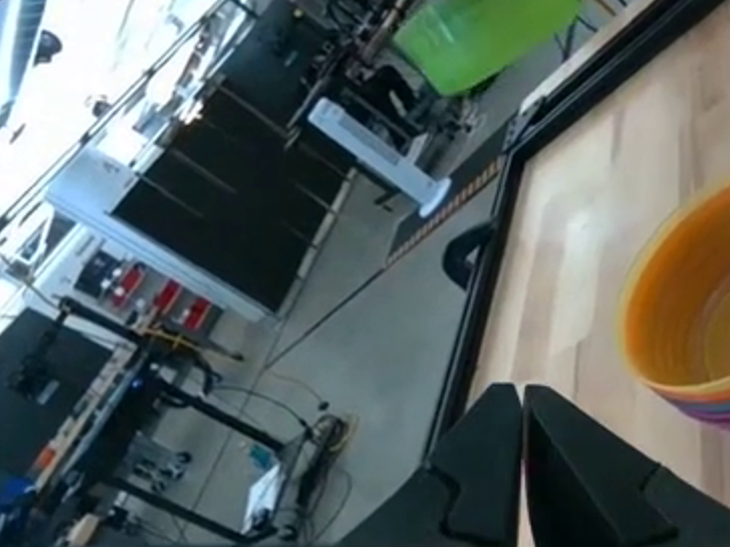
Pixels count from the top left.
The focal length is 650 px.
distance to the spot at [169, 33] minus distance to the spot at [541, 369]: 459 cm
camera depth of the spot at [169, 149]: 501 cm
the spot at [121, 7] z-depth: 496 cm
the spot at [692, 332] z-depth: 30 cm
lens-to-spot at [65, 200] distance: 472 cm
distance camera to the spot at [606, 539]: 6 cm
